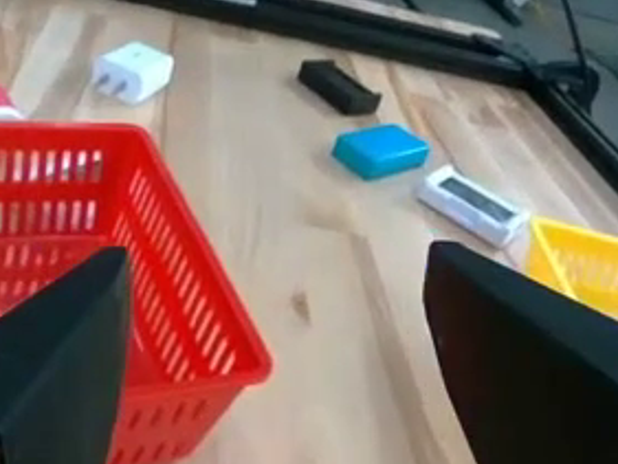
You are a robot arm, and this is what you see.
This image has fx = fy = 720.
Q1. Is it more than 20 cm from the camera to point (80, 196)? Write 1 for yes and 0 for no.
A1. 1

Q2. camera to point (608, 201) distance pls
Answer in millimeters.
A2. 559 mm.

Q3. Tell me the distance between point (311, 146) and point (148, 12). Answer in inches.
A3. 9.0 in.

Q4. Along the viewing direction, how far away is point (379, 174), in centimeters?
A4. 47.4 cm.

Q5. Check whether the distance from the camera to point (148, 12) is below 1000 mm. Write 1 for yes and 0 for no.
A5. 1

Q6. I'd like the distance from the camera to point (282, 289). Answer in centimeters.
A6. 35.5 cm.

